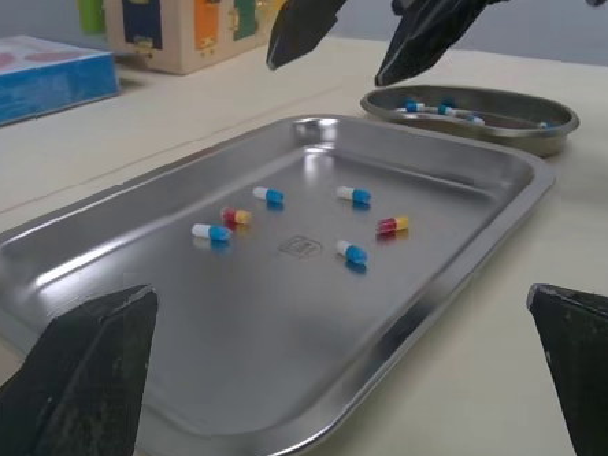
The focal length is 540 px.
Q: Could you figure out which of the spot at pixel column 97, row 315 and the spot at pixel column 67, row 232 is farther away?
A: the spot at pixel column 67, row 232
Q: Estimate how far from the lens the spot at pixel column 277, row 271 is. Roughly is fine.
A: ~27 centimeters
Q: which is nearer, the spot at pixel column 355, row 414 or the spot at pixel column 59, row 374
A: the spot at pixel column 59, row 374
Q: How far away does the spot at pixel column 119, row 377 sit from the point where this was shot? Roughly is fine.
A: ~8 centimeters
